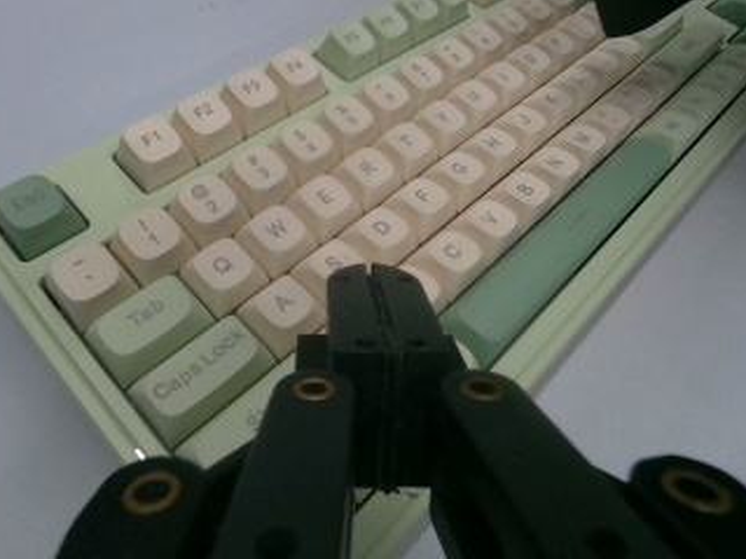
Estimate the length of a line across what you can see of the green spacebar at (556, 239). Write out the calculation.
True size ≈ 1.7 cm
Endpoints: (540, 223), (581, 265)
Size in the image = √((581 − 540)² + (265 − 223)²) = 59 px
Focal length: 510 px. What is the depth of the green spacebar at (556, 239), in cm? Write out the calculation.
Distance from the camera = focal length × true size / size in the image = 510 × 1.7 / 59 = 14.7 cm
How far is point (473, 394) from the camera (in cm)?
6.7
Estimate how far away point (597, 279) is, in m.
0.152
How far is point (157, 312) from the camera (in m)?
0.126
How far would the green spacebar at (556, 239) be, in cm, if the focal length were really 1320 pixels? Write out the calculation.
Distance from the camera = focal length × true size / size in the image = 1320 × 1.7 / 59 = 38.0 cm
